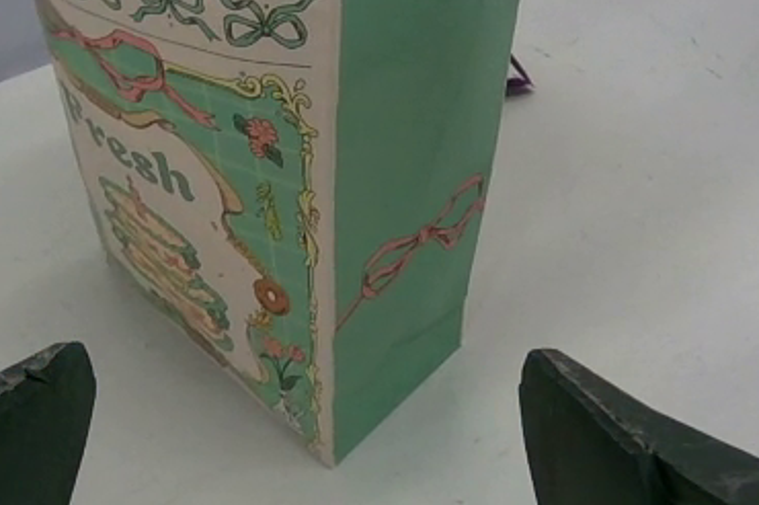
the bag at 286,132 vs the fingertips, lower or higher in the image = higher
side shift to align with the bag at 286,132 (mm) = 11 left
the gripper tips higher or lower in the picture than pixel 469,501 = higher
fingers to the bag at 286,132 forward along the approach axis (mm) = 129
